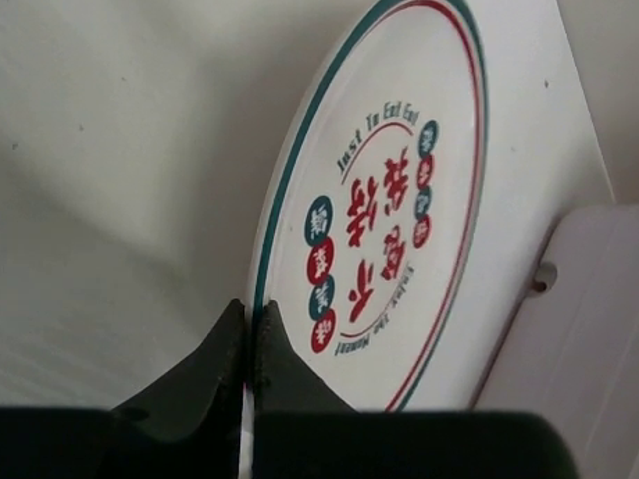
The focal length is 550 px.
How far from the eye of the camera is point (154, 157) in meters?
0.15

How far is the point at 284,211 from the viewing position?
15.7cm

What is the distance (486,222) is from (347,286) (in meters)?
0.14

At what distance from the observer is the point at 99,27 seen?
131 mm

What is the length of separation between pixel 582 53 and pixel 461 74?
0.534ft

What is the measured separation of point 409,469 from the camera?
0.03 metres

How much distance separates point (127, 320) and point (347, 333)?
87 mm

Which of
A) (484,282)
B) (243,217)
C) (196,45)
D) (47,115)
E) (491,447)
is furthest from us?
(484,282)

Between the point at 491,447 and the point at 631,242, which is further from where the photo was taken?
the point at 631,242

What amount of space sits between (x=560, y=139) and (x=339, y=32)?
0.22 meters

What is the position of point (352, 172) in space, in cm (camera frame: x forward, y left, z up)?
(18.8, -1.1, 2.3)

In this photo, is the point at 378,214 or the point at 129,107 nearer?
the point at 129,107

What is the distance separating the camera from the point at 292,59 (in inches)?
6.99

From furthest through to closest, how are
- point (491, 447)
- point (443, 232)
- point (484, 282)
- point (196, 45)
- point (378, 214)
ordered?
point (484, 282)
point (443, 232)
point (378, 214)
point (196, 45)
point (491, 447)

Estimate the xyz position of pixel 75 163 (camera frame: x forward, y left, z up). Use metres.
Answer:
(0.133, 0.062, 0.019)

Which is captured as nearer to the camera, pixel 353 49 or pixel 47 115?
pixel 47 115

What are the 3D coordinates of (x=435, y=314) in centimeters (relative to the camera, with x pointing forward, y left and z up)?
(25.2, -5.2, -3.4)

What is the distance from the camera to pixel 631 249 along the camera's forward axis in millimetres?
326

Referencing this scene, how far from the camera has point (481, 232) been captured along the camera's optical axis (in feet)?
1.00

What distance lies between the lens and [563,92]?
34.3cm

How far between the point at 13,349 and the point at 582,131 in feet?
1.20

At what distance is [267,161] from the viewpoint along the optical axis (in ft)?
0.59

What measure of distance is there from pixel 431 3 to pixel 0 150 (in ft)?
0.47
